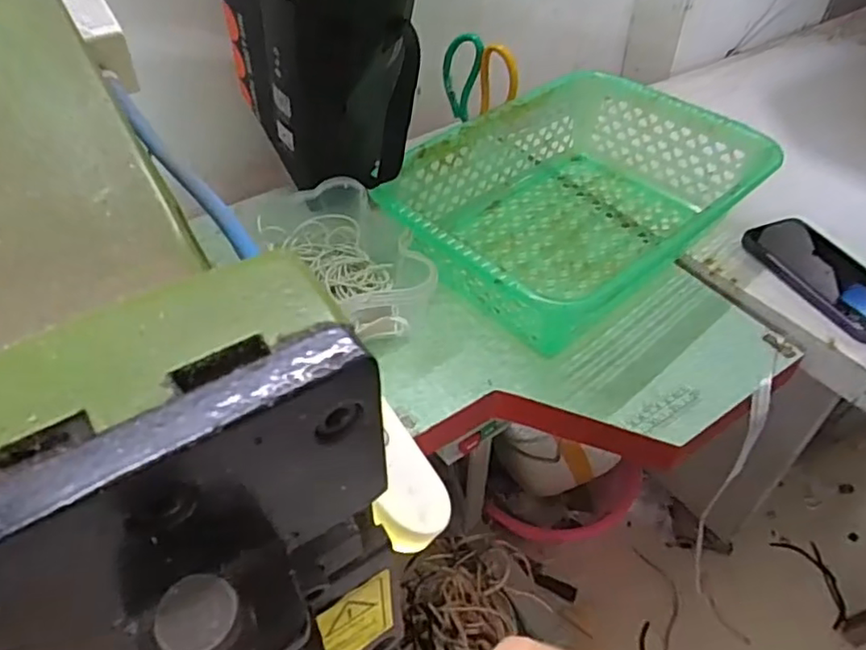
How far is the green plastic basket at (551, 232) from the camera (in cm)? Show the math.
Edge pixels: (452, 289), (682, 99)
Actual size ~ 30.5 cm
Apparent size = sqrt((682 - 452)**2 + (289 - 99)**2) = 298 px
Focal length ~ 630 px
Distance = focal length * actual size / apparent size = 630 * 30.5 / 298 = 64.5 cm
